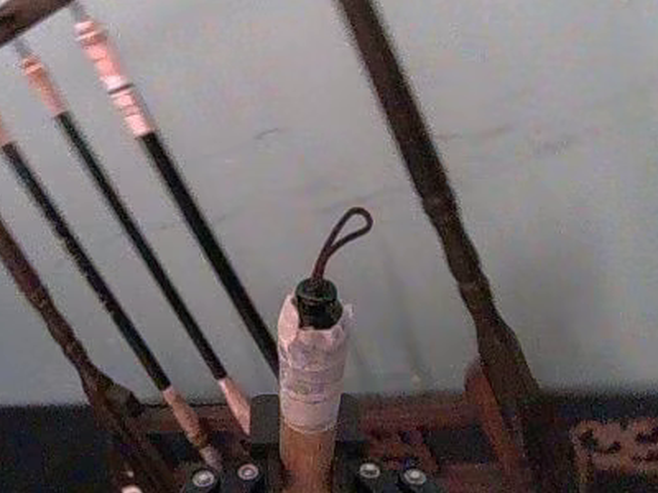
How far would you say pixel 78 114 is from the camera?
449 mm

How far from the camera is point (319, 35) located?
347mm

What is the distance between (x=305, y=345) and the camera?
0.126m

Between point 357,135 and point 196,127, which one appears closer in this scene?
point 357,135

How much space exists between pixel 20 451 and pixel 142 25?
1.632ft

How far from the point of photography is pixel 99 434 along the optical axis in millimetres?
625

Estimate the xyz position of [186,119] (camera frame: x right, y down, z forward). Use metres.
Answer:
(-0.094, -0.084, 0.416)

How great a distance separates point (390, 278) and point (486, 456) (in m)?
0.135

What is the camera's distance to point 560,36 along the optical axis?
30.5 centimetres

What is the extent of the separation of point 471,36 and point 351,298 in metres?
0.202

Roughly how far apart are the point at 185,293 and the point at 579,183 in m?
0.310

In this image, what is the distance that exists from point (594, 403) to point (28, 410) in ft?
2.030

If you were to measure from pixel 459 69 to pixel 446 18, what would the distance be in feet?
0.089

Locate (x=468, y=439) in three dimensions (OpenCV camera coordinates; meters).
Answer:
(0.068, 0.095, 0.332)

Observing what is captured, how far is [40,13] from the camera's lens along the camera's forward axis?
0.258 m

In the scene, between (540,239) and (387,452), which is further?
(540,239)

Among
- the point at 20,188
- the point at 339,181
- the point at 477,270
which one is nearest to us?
the point at 477,270

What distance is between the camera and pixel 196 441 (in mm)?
367

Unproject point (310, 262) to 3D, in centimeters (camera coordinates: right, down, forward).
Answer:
(-1.4, 1.0, 45.1)

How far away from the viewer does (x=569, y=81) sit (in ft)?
1.037

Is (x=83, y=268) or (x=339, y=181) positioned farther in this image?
(x=339, y=181)

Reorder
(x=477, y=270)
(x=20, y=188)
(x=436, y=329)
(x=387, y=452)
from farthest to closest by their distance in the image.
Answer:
1. (x=20, y=188)
2. (x=436, y=329)
3. (x=387, y=452)
4. (x=477, y=270)

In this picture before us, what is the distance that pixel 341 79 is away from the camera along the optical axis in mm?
358
